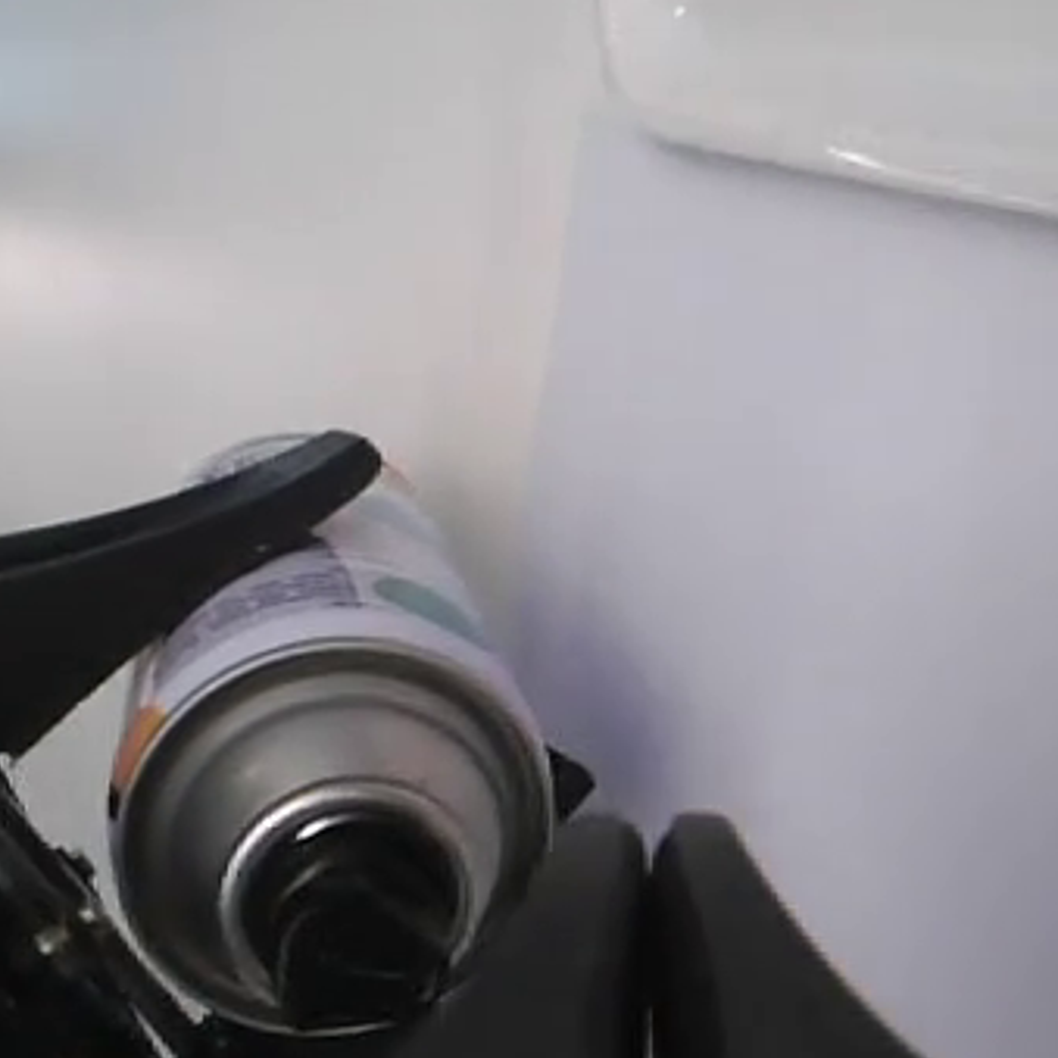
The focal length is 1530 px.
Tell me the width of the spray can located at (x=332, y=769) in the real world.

2.4 in

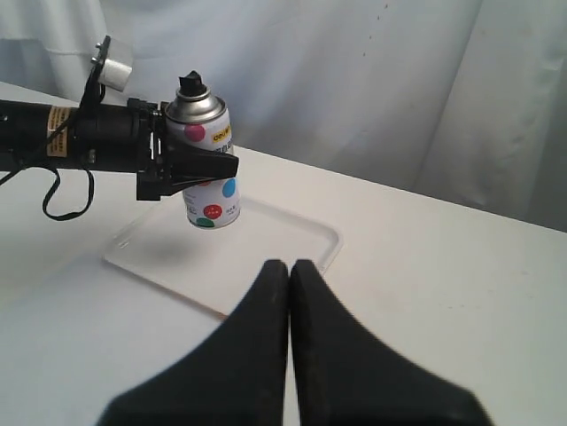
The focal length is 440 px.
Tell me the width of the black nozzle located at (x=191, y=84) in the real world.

0.8 in

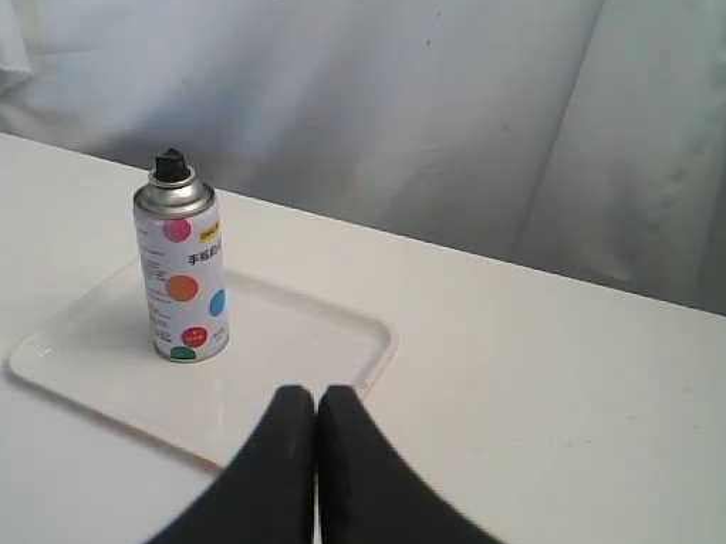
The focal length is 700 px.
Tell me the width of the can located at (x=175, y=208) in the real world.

2.2 in

